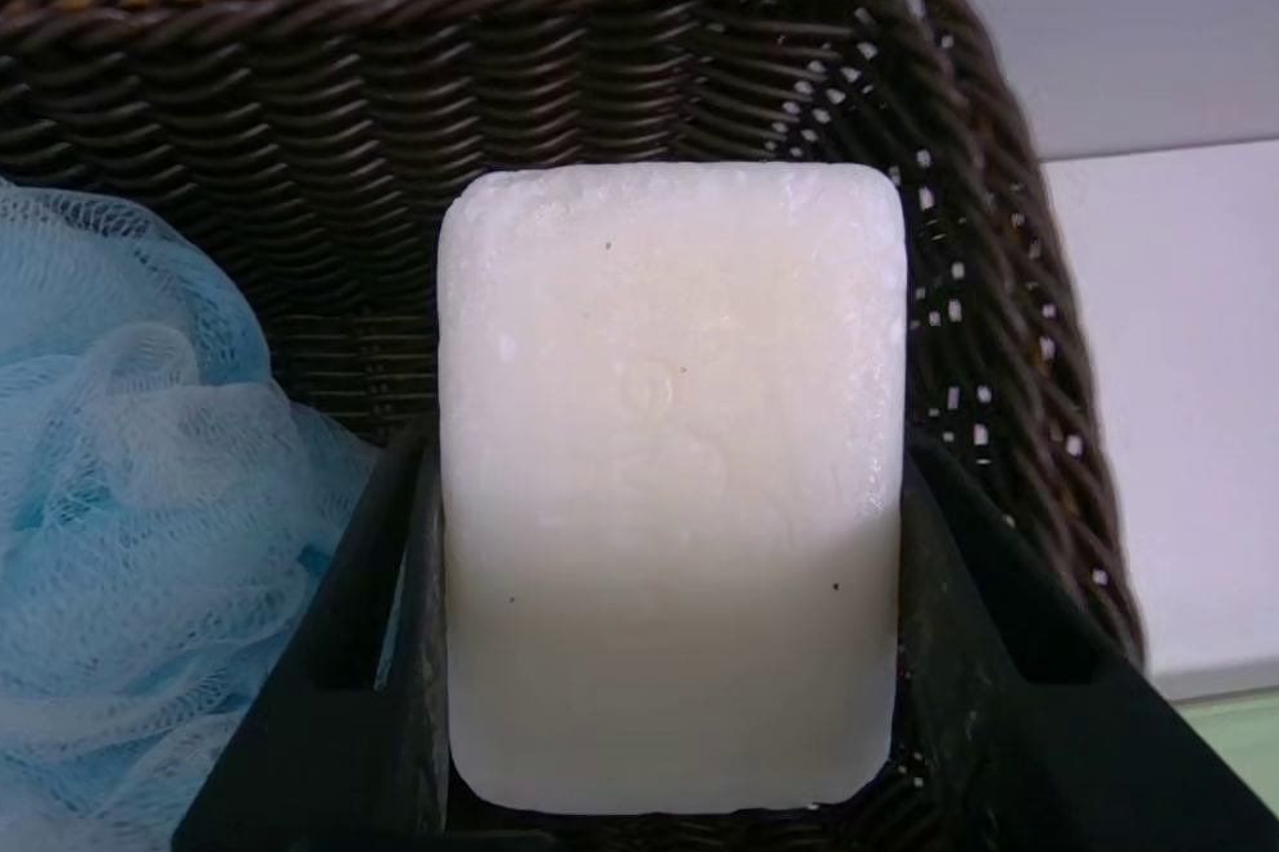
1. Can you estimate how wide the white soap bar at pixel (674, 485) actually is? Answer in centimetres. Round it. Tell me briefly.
Somewhere near 6cm.
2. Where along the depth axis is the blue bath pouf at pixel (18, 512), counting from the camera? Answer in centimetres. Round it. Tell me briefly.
The blue bath pouf at pixel (18, 512) sits about 12cm away.
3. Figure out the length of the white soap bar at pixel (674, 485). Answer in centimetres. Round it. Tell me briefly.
I'd put the white soap bar at pixel (674, 485) at 9cm.
